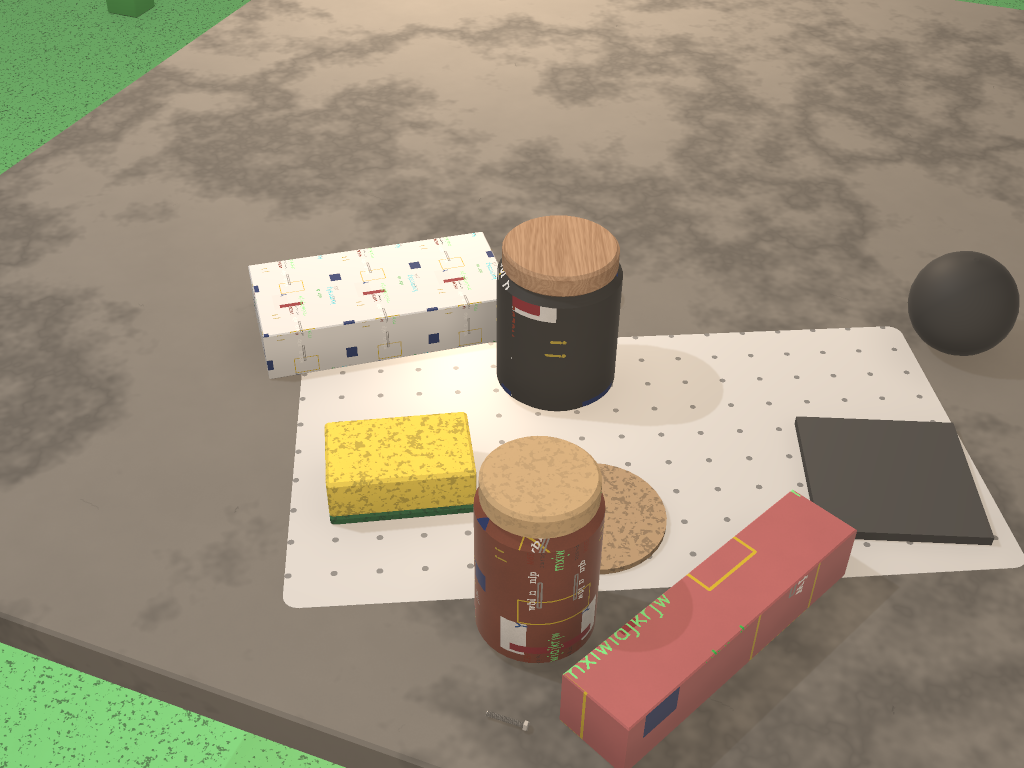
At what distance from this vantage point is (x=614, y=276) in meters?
0.736

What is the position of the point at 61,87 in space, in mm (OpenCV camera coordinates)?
(-1104, -727, 2913)

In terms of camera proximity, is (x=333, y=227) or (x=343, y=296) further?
(x=333, y=227)

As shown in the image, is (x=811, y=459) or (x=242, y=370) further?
(x=242, y=370)

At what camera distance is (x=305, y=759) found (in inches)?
58.53

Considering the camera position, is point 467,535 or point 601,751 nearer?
point 601,751

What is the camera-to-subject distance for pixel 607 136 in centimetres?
107.6

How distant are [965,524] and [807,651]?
14.0 centimetres

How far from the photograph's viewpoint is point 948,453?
2.448 feet

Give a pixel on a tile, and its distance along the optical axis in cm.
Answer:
[893,479], 72.8 cm

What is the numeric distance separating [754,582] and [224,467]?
0.331 m

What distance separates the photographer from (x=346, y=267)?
0.844m

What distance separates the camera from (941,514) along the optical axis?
2.314 feet

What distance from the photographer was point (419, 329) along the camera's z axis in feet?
2.669

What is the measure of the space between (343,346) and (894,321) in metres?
0.397

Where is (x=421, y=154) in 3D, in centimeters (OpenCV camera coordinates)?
(-8.0, -20.2, 104.6)

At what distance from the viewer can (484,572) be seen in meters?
0.596

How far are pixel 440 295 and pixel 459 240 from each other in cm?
7.1

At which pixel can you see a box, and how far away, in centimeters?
(375, 303), 81.1 centimeters
